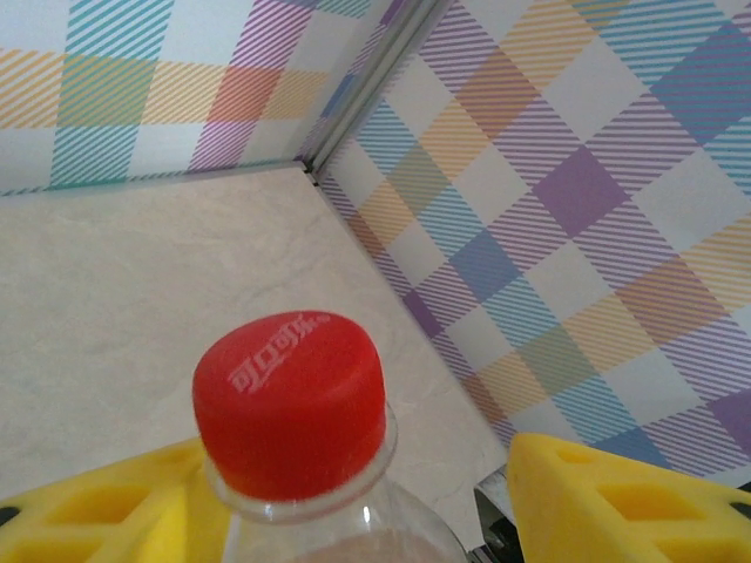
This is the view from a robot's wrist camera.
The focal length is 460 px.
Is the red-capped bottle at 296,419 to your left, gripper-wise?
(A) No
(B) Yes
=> B
